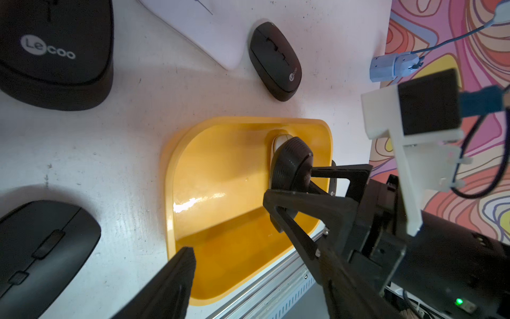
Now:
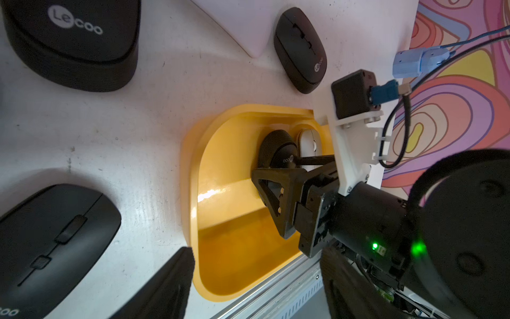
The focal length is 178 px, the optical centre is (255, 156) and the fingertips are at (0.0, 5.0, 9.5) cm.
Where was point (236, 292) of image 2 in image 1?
[219, 295]
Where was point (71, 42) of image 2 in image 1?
[45, 67]
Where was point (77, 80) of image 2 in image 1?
[53, 101]
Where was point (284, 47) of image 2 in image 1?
[258, 59]
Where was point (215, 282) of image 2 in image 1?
[199, 287]
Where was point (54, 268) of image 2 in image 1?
[32, 283]
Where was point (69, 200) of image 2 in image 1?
[46, 216]
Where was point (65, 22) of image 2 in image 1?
[38, 50]
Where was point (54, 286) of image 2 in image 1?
[33, 301]
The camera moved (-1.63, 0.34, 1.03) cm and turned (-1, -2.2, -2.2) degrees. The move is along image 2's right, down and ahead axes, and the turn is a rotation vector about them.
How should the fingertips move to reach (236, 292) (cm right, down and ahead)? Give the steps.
Same point in image 1: (219, 295)
Lens distortion: small, but non-square pixels can throw off triangulation
Estimated depth ≈ 16.5 cm
Right of the camera ≈ -1.8 cm
Down from the camera ≈ 11.8 cm
From the fingertips = (right, down, depth) - fingertips = (-1.8, 11.8, 16.5) - (0.0, 5.0, 9.5) = (-1.8, 6.8, 7.0) cm
Between the fingers? no
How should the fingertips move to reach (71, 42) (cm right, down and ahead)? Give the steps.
Same point in image 1: (45, 67)
Lens distortion: small
Without the rotation = (45, 67) rotated by (1, 2.2, 2.2) degrees = (62, 59)
Disparity in y = 59 - 42 = 17 px
Pixels from centre = 59 - 156 = -97 px
Depth = (focal length × move down - pixels from centre × move ahead) / disparity = (178 × 0.34 - (-97) × 1.03) / 17 = (60.52 - (-99.91)) / 17 = 160.43 / 17 = 9.4 cm
Right of the camera ≈ -9.7 cm
Down from the camera ≈ -5.7 cm
From the fingertips = (right, down, depth) - fingertips = (-9.7, -5.7, 9.4) - (0.0, 5.0, 9.5) = (-9.7, -10.7, -0.1) cm
Between the fingers? no
